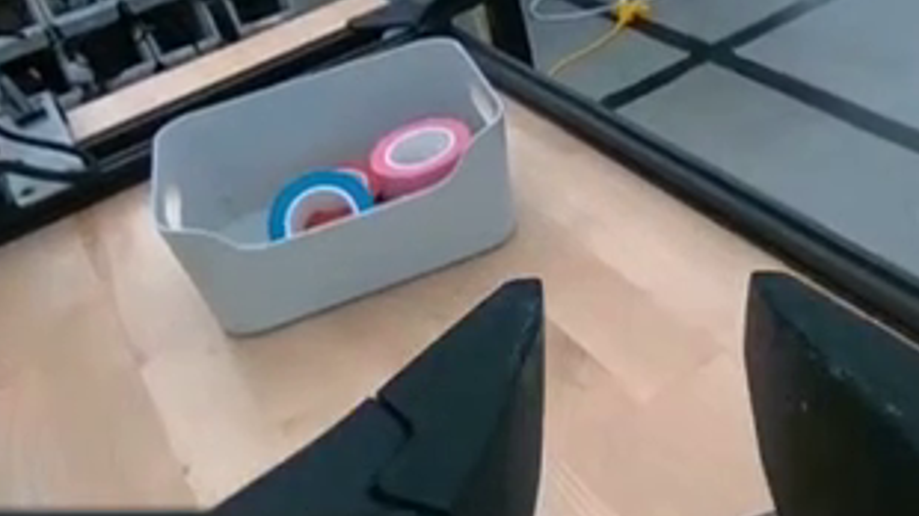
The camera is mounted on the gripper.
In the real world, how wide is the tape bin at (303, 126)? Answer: 18.3 cm
